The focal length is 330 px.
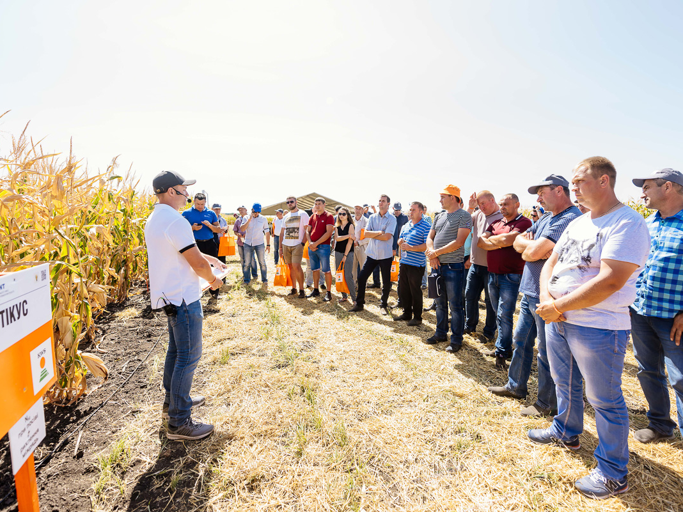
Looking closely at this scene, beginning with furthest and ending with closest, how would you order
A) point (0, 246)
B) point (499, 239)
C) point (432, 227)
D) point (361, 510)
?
point (432, 227) → point (499, 239) → point (0, 246) → point (361, 510)

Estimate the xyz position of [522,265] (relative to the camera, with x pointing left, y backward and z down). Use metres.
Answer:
(-2.21, -4.06, 0.12)

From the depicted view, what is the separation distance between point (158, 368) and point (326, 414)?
2277 mm

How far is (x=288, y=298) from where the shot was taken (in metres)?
7.66

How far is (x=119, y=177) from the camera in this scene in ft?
14.1

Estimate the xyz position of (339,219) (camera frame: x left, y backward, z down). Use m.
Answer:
(0.05, -7.07, -0.78)

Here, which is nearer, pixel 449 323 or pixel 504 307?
pixel 504 307

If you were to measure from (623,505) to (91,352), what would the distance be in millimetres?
5670

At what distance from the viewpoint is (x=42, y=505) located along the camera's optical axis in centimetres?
217

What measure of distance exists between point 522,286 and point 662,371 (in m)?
1.28

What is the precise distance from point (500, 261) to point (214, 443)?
146 inches

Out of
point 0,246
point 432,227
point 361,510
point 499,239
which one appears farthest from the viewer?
point 432,227

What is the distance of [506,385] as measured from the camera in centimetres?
363

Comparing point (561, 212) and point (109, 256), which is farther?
point (109, 256)

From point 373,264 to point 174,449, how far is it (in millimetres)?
4498

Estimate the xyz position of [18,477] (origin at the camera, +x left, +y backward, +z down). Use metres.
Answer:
(1.70, -1.74, 1.17)

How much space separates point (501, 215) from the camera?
4.70 meters

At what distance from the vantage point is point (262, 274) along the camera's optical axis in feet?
29.2

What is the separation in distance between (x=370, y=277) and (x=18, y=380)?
31.2 ft

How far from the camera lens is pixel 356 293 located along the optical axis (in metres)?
7.08

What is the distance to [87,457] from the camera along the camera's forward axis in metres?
2.60

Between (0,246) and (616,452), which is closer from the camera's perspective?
(616,452)

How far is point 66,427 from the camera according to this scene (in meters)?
2.89
